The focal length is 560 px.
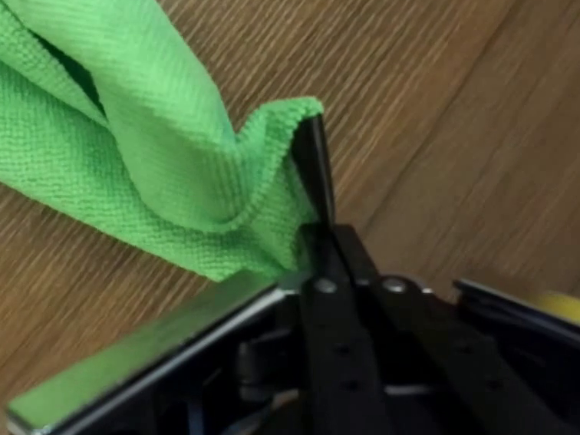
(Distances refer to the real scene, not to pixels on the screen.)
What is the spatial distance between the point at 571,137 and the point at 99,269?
20.5 cm

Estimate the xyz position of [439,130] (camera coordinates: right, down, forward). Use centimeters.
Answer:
(6.1, -3.6, 23.6)

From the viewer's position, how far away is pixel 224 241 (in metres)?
0.19

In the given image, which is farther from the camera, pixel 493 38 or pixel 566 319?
pixel 493 38

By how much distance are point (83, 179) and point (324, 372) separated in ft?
0.38

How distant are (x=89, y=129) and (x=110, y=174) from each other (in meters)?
0.02

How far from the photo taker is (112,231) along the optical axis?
0.19 metres

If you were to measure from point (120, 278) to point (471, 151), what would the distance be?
15.2 centimetres

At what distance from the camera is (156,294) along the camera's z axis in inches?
8.46

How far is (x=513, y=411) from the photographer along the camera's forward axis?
3.64 inches

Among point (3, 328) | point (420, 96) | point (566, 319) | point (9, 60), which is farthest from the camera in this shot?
point (420, 96)

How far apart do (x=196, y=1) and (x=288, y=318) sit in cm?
13.5

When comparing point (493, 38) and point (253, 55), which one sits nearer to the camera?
point (253, 55)

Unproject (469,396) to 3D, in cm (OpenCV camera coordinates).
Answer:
(2.9, 2.9, 9.6)

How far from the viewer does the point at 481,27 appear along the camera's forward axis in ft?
0.77

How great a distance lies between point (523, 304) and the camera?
123 millimetres

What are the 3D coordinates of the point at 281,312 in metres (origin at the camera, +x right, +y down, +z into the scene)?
(-0.002, 0.020, 0.120)

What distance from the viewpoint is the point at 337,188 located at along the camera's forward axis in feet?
0.75

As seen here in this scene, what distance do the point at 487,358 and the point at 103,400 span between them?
0.07m

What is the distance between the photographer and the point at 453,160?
0.24m

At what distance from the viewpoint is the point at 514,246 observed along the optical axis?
25.3cm

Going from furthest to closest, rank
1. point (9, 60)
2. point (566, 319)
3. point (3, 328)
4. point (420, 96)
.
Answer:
1. point (420, 96)
2. point (3, 328)
3. point (9, 60)
4. point (566, 319)

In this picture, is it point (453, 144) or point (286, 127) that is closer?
point (286, 127)
